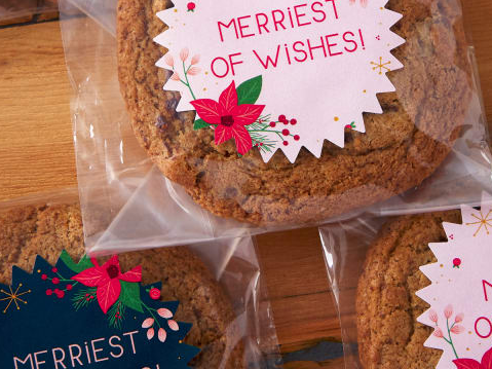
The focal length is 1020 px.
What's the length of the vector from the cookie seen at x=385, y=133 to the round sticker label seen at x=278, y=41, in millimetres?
43
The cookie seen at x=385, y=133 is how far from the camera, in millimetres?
310
